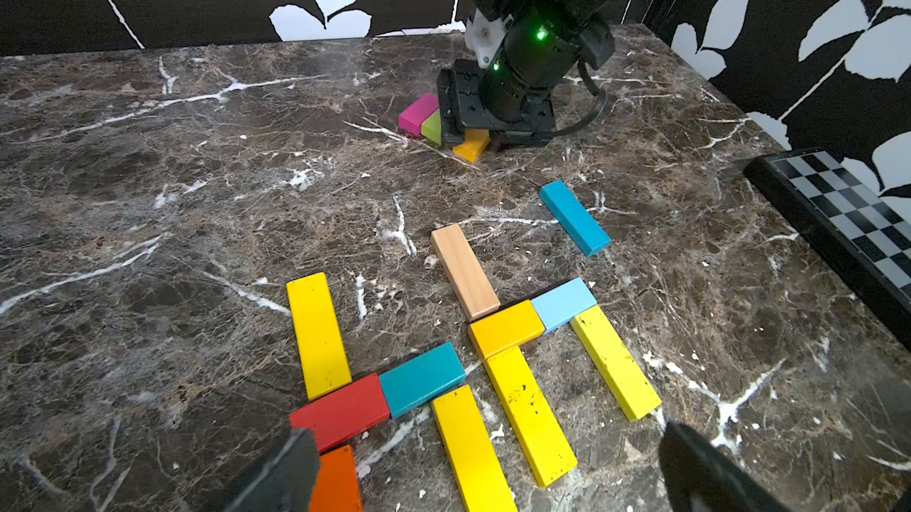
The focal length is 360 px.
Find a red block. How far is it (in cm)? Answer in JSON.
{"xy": [341, 411], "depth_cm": 24.3}
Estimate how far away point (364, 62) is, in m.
0.494
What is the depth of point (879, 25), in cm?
50.4
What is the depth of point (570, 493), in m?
0.255
